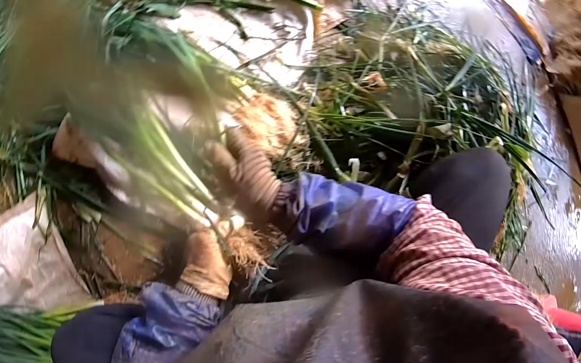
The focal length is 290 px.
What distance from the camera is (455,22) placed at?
929mm

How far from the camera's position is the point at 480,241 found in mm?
413

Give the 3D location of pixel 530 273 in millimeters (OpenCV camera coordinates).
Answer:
(1018, 385, 863)

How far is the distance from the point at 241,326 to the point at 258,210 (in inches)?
6.62

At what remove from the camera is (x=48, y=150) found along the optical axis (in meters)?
0.593

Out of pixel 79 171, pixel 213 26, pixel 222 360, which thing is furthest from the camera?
pixel 213 26

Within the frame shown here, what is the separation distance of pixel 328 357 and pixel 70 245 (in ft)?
2.482

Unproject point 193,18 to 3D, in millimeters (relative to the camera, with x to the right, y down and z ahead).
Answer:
(-278, -479, 716)

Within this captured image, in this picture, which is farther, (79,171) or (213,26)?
(213,26)

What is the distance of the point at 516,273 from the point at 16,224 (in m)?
1.685

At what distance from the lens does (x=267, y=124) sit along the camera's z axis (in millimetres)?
641

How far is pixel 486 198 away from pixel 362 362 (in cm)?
37.1

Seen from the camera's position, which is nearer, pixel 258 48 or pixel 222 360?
pixel 222 360

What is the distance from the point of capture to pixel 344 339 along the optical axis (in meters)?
0.195

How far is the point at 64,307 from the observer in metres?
0.564

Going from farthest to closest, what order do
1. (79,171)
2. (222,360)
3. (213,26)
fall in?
(213,26), (79,171), (222,360)

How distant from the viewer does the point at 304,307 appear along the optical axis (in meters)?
0.286

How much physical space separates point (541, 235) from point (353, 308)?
1.244 meters

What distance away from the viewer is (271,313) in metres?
0.273

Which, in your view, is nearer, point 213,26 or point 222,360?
point 222,360

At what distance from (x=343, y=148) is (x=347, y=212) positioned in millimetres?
377

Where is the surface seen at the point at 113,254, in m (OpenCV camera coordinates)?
(-0.452, 0.190, 0.631)

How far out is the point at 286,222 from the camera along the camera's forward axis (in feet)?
1.252
